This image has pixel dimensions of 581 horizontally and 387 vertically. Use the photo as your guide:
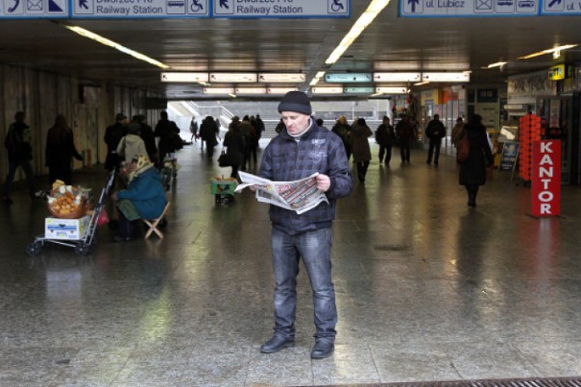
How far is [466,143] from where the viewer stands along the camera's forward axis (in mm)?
13060

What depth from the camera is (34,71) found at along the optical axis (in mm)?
19729

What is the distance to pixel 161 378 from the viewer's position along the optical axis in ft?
15.4

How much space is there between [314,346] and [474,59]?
1391 centimetres

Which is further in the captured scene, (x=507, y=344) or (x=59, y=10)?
(x=59, y=10)

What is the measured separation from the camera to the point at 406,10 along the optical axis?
8911 mm

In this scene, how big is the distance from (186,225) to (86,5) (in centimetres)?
367

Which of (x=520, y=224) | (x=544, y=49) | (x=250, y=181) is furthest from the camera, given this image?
(x=544, y=49)

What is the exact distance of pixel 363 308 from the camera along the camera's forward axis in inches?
249

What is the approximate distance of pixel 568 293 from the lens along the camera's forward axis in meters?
6.84

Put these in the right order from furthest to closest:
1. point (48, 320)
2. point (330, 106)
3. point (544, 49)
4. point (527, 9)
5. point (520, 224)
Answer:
point (330, 106) → point (544, 49) → point (520, 224) → point (527, 9) → point (48, 320)

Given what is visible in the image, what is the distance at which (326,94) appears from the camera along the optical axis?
39.1 m

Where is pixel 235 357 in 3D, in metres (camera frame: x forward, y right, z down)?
(5.09, -0.36, 1.09)

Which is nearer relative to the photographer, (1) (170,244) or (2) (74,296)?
(2) (74,296)

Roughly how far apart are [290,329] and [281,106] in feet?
5.02

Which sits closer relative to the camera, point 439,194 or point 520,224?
point 520,224

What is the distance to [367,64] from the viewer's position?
19901 mm

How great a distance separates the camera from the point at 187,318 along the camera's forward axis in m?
6.05

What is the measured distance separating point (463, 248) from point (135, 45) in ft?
25.9

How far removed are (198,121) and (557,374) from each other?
6041cm

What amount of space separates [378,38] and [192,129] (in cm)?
3778

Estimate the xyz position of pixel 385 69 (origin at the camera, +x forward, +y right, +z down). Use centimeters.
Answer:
(2165, 269, -350)

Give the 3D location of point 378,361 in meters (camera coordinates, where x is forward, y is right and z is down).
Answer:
(4.98, 0.57, 1.09)
